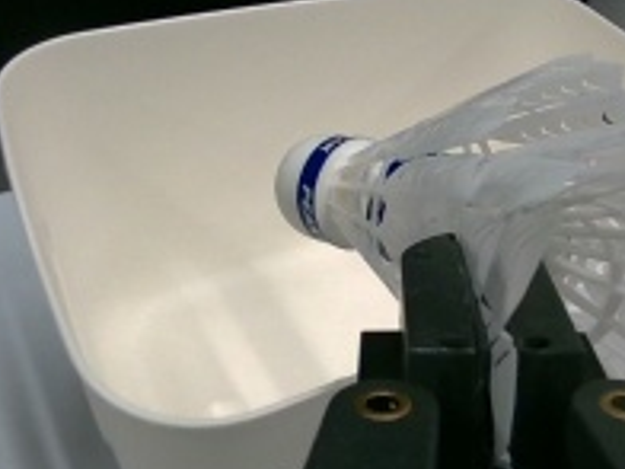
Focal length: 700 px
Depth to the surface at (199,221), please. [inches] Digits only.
14
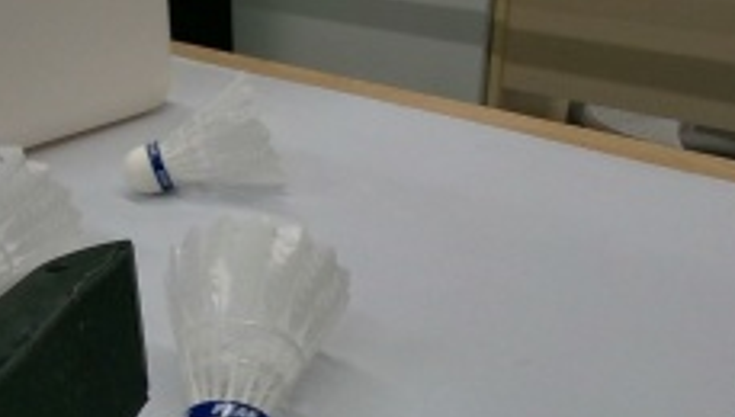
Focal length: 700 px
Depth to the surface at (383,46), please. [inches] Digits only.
66
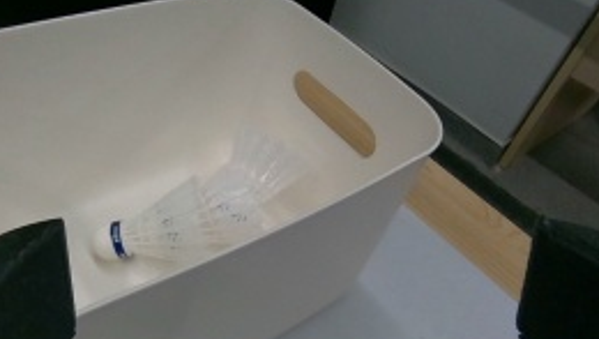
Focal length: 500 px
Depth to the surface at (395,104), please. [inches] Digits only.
12
